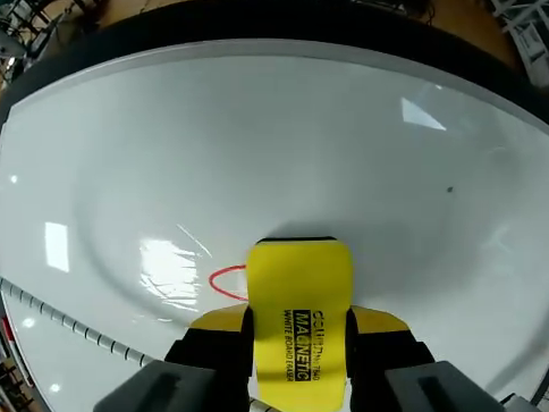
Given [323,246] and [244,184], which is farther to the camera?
[244,184]

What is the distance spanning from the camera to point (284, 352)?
94 mm

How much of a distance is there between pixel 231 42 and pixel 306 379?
206 millimetres

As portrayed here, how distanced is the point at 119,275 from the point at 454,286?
237 millimetres

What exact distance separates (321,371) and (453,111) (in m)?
0.190

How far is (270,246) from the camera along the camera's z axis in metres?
0.099

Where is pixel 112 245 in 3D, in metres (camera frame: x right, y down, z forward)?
(-0.113, 0.027, 0.137)

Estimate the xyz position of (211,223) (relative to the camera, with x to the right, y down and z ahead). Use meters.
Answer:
(-0.037, 0.010, 0.135)

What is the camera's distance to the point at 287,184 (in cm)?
13.4

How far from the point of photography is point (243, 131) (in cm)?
13.5

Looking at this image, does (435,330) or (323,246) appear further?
(435,330)

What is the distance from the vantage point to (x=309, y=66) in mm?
135

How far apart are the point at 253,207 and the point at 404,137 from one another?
104 mm

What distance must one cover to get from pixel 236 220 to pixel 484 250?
18.4cm

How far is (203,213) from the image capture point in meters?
0.135

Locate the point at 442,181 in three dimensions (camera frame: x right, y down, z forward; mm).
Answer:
(112, -17, 131)

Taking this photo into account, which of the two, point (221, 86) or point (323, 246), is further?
point (221, 86)

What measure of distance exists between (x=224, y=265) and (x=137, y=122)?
112 mm

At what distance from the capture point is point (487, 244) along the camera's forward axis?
0.422 feet

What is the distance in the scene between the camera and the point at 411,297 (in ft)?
0.428

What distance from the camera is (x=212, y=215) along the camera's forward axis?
13.5 cm
